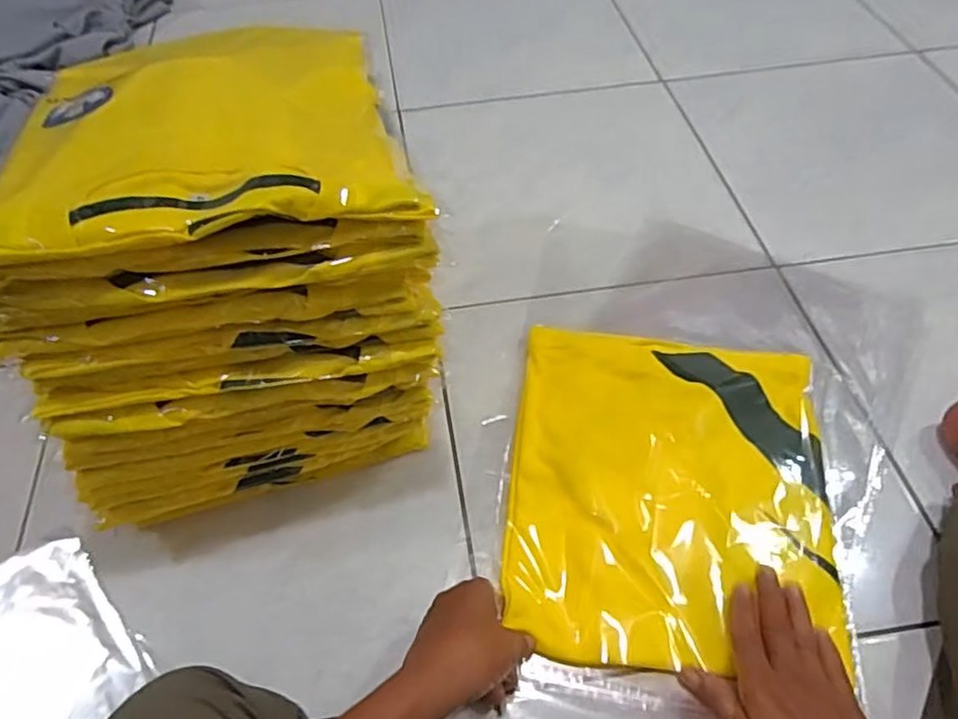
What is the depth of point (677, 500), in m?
0.57
